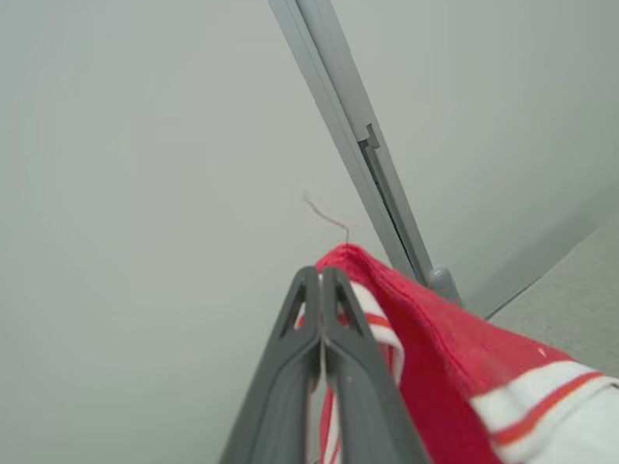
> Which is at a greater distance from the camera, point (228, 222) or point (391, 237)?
Point (391, 237)
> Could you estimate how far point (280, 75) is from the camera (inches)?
Approximately 18.4 inches
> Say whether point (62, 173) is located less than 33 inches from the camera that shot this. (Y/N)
Y
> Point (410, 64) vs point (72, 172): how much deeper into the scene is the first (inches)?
Approximately 4.7 inches
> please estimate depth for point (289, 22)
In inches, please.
Approximately 18.0 inches
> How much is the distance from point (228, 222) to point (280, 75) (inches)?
Approximately 7.3 inches
